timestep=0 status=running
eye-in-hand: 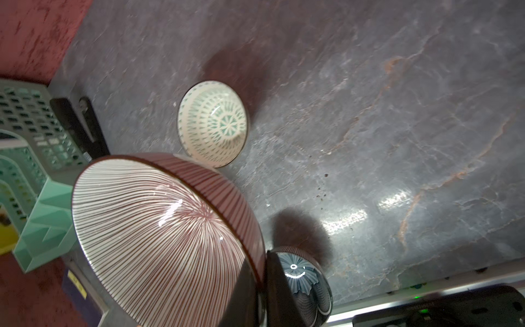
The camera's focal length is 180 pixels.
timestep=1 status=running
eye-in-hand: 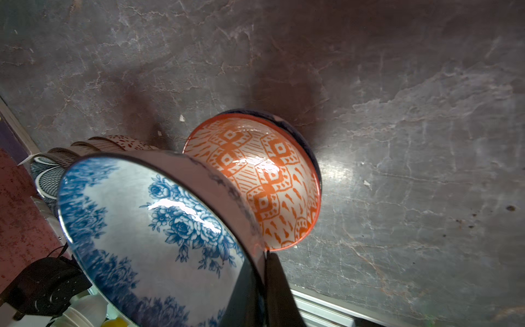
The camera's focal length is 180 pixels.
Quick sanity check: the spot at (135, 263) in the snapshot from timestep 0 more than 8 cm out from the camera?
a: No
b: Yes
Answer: b
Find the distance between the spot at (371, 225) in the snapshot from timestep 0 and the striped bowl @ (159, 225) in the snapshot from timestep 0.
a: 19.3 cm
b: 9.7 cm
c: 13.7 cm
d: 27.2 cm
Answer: d
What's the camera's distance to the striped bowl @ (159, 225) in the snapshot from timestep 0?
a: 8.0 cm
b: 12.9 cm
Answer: b
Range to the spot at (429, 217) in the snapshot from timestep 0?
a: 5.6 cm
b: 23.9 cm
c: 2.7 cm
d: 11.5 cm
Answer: b
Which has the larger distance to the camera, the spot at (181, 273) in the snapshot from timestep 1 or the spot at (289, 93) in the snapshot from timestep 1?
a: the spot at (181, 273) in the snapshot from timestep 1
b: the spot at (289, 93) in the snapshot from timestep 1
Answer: b
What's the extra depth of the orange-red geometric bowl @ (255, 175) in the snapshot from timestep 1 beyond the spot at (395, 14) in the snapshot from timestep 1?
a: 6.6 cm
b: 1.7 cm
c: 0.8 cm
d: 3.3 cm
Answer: a
